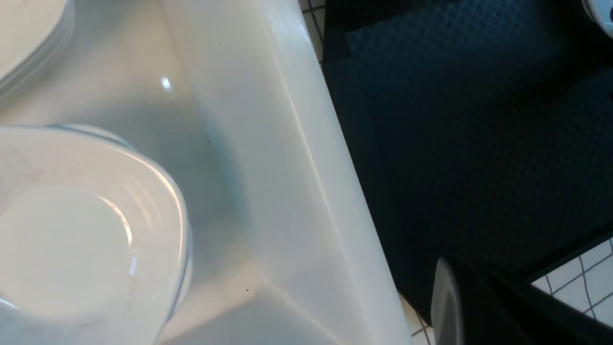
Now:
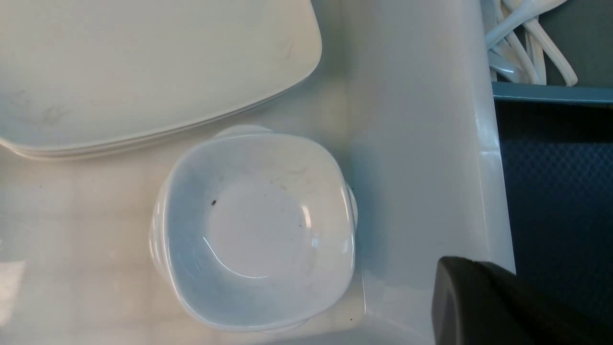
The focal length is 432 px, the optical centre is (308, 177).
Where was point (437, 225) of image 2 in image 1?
[282, 188]
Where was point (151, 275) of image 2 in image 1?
out of view
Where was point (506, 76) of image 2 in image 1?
out of view
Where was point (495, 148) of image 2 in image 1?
[313, 76]
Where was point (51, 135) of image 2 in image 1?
out of view
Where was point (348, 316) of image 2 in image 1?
[243, 288]
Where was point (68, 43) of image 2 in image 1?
out of view
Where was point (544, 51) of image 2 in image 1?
out of view
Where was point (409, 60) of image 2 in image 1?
out of view
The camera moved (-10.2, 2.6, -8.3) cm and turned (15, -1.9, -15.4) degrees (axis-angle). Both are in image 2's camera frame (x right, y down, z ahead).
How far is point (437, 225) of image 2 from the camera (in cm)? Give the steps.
In image 1: (282, 188)
Lens distortion: small
Without the rotation = (282, 188) rotated by (-15, 1.9, 15.4) degrees = (278, 297)
Shift in x = 278 − 437 = -159 px
Pixels from centre = 278 − 308 = -30 px
Depth = (focal length × move right − pixels from centre × move ahead) ÷ shift = (432 × (-10.2) − (-30) × (-8.3)) ÷ (-159) = (-4406.4 − 249) ÷ (-159) = -4655.4 ÷ (-159) = 29.3 cm
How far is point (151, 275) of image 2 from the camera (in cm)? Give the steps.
In image 1: out of view, so can't triangulate
Estimated depth ≈ 32.5 cm
